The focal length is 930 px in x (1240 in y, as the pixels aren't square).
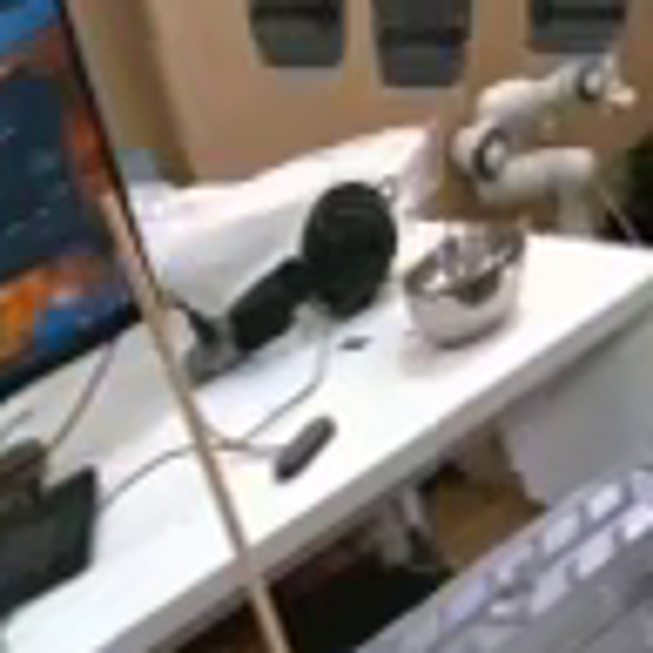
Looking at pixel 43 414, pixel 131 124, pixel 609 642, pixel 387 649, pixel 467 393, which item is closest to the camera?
pixel 609 642

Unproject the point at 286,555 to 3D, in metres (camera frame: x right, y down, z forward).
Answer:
(-0.030, 0.128, 0.681)

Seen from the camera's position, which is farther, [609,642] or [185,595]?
[185,595]

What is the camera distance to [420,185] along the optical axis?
1200mm

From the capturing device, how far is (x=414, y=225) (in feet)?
3.884

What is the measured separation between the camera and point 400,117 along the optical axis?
8.809 ft

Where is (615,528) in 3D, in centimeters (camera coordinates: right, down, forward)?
(12.3, 6.5, 38.9)

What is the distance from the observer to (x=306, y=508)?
0.686 m

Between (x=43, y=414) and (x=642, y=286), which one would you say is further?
(x=43, y=414)

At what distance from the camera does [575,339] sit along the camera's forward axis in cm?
75.0

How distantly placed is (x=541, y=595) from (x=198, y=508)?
432 millimetres

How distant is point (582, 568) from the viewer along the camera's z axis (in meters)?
0.376

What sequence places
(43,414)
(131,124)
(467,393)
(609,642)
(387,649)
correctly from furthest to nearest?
(131,124), (43,414), (467,393), (387,649), (609,642)

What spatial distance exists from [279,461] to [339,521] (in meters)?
0.072

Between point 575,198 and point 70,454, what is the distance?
1.955 m

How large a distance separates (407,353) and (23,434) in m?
0.518

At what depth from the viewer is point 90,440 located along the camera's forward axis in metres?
1.007

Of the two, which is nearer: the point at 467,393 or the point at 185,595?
the point at 185,595

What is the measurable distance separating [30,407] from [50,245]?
1.014ft

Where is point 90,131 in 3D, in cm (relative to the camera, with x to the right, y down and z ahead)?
(-24.1, -15.0, 95.2)

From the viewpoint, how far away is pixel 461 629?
0.376 meters

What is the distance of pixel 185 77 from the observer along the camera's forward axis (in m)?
2.467

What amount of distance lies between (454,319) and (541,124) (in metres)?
2.131
